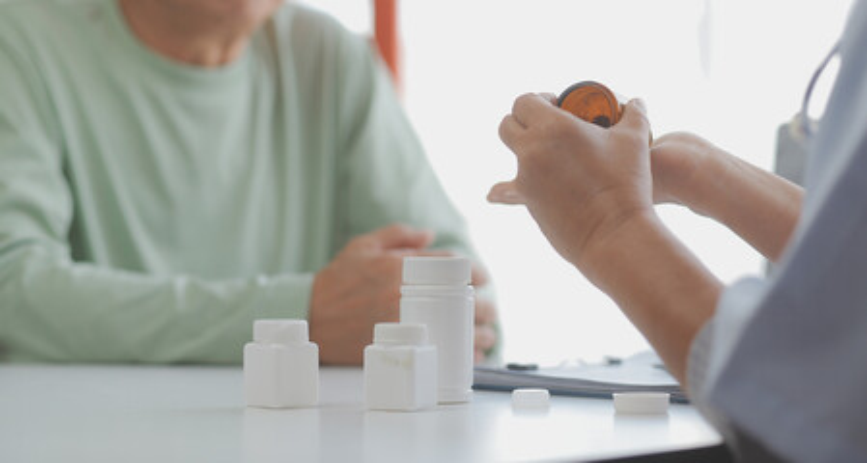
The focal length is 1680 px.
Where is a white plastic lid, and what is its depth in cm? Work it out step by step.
Position in the image: (437, 271)
Edges: (404, 271), (470, 271)
Span in the image = 470 − 404 = 66 px
Physical span ≈ 4.8 cm
Depth = focal length × physical span / span in the image = 1680 × 4.8 / 66 = 122.2 cm
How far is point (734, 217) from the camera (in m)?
1.20
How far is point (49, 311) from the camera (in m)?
1.73
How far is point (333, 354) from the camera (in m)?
1.69
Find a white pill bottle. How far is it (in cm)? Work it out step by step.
Position in the image: (443, 317)
Edges: (429, 257), (462, 402)
Span in the image = √((462 − 429)² + (402 − 257)²) = 149 px
Physical span ≈ 10.8 cm
Depth = focal length × physical span / span in the image = 1680 × 10.8 / 149 = 121.8 cm
